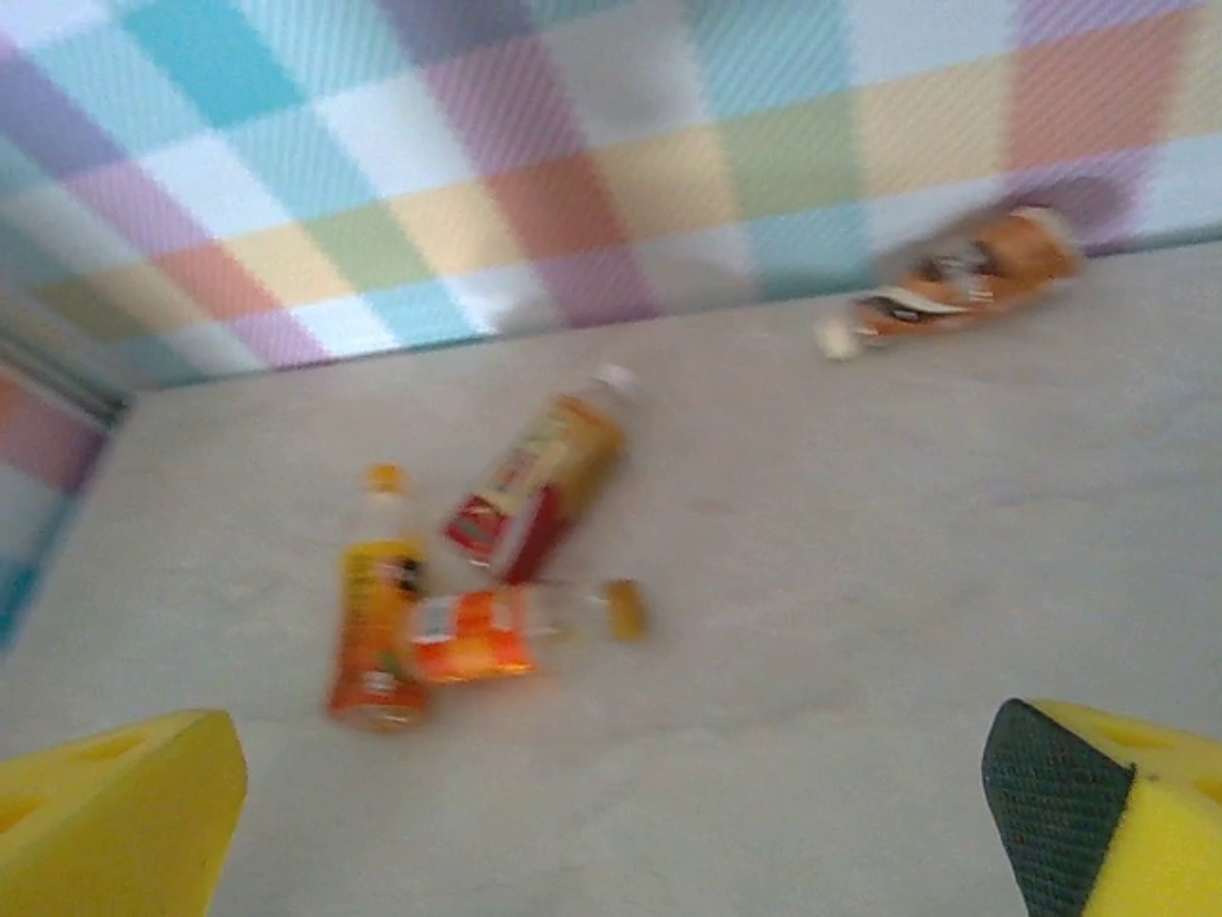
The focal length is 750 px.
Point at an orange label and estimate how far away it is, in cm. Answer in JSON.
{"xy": [468, 639], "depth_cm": 48.2}
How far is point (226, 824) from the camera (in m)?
0.091
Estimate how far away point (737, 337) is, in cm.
60.4
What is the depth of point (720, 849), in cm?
42.3
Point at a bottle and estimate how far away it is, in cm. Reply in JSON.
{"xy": [375, 696], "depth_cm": 48.5}
